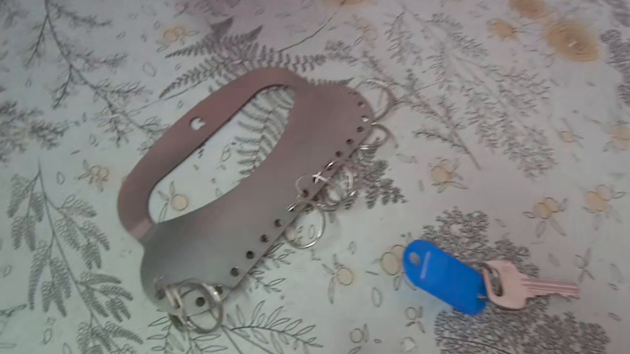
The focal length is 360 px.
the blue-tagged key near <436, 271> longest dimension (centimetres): 4.7
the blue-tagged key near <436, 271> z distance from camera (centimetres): 16.8
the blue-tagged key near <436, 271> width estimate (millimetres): 21
